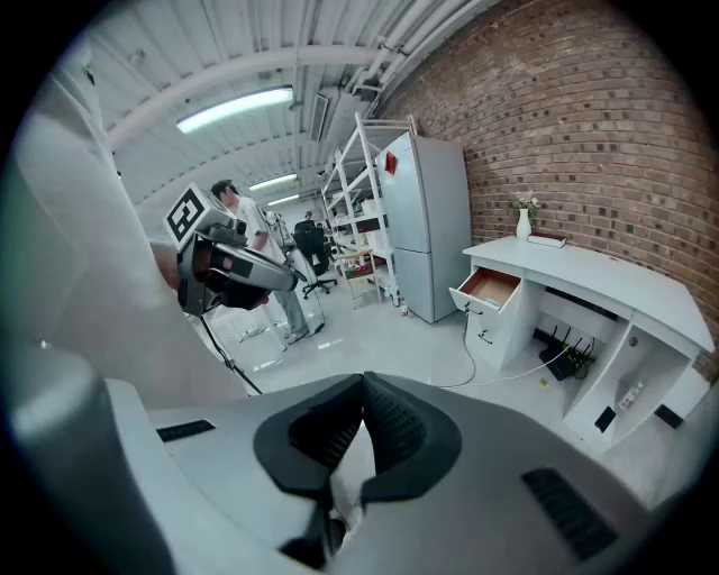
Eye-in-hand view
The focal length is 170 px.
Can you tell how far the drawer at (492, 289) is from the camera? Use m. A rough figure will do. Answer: ~1.0m.
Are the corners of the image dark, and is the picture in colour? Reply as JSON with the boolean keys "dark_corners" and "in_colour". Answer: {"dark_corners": true, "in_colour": true}
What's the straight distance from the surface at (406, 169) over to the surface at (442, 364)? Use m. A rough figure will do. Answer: ~1.6m.
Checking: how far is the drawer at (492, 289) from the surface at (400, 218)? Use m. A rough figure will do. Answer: ~1.0m.
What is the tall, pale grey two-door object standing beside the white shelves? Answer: It is a refrigerator.
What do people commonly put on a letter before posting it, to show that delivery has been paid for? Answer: A postage stamp.
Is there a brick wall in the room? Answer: Yes, on the right.
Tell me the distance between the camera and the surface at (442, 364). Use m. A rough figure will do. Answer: ~1.2m.
